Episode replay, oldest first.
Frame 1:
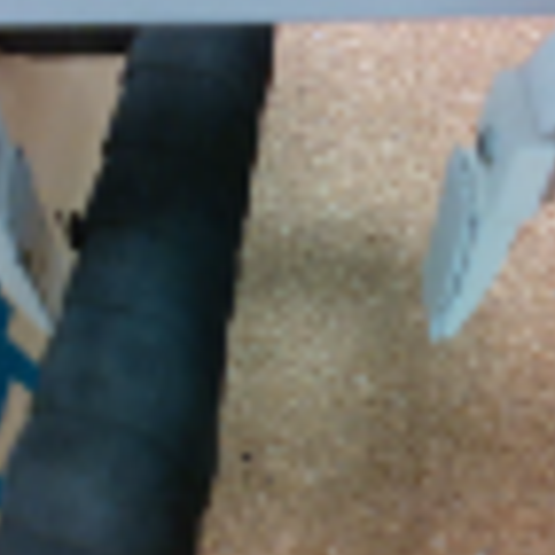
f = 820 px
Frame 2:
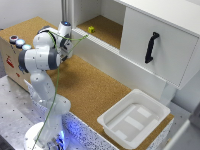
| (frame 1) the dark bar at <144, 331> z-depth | 0.127 metres |
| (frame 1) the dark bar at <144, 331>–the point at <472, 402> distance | 0.162 metres |
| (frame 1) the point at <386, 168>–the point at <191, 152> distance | 0.181 metres |
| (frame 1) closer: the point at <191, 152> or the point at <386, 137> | the point at <191, 152> |
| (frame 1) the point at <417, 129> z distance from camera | 0.320 metres |
